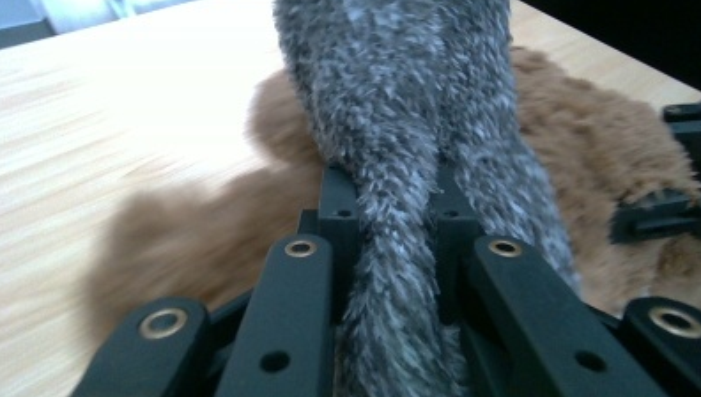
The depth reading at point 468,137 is 10.8 cm.
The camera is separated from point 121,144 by 28.8 cm.
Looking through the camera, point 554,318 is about 5.6 cm away.
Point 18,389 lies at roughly 18.7 cm from the camera.
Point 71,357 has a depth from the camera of 19.6 cm.
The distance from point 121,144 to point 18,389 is 16.6 cm.
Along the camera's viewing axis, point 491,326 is 7.0 cm out.
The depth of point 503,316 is 6.1 cm.
